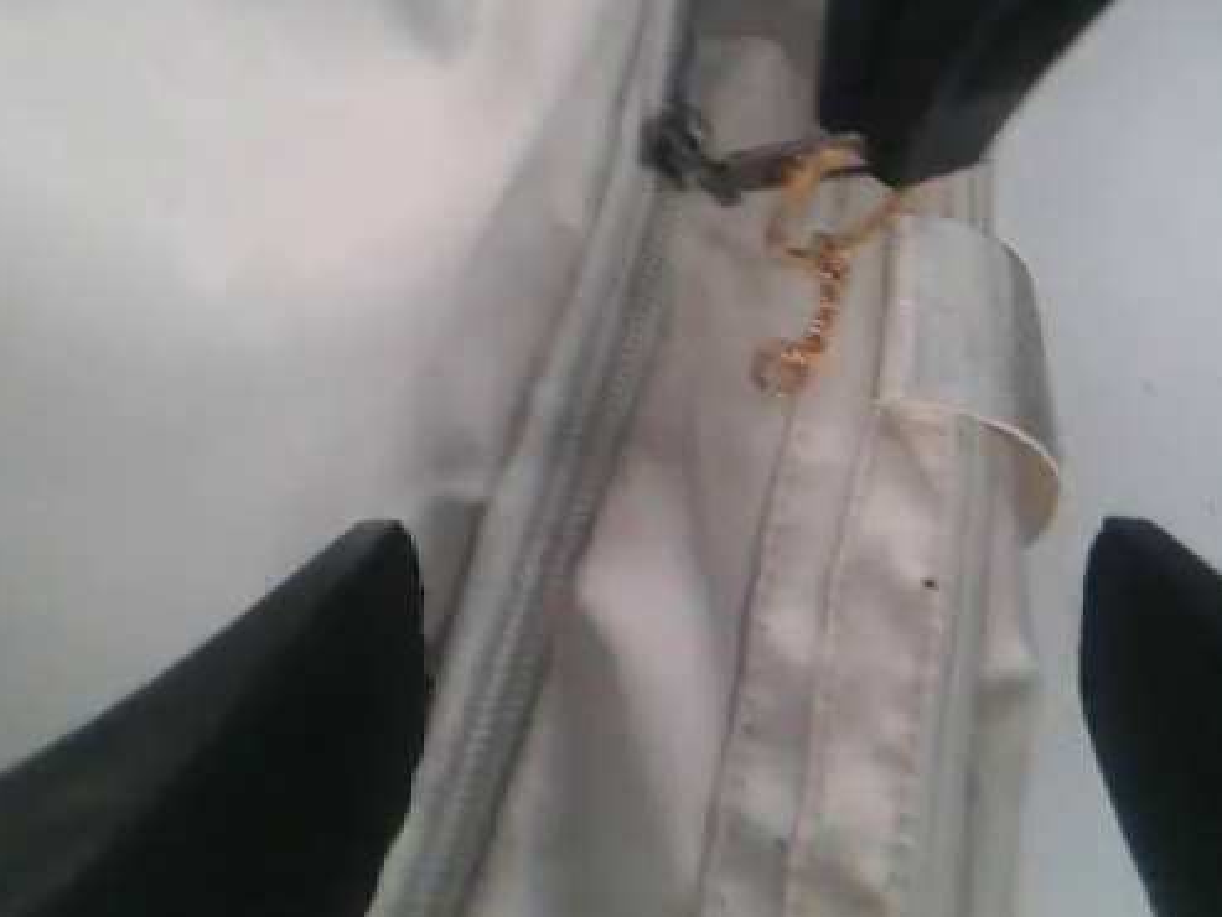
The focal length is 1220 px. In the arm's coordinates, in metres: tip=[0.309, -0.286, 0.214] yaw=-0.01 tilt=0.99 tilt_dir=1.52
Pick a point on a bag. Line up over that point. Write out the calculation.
Bag: at (348, 137)
Spot straight below the gripper: (717, 775)
Offset right in the picture ≈ -0.072 m
Offset up in the picture ≈ 0.116 m
Picture right, in the arm's axes = (cos(yaw), sin(yaw)) = (cos(-0.01), sin(-0.01)) = (1.000, -0.010)
Picture up, in the arm's axes = (-sin(yaw), cos(yaw)) = (0.010, 1.000)
Move = offset right * picture right + offset up * picture up = -0.072 * (1.000, -0.010) + 0.116 * (0.010, 1.000) = (-0.071, 0.117) m
Target = tip + move = (0.309, -0.286) + (-0.071, 0.117) = (0.238, -0.169) m
Length of the move = sqrt((-0.071)^2 + 0.117^2) = 0.137 m
Lined up before moving (within 0.02 m)? 0.137 >= 0.02, so no
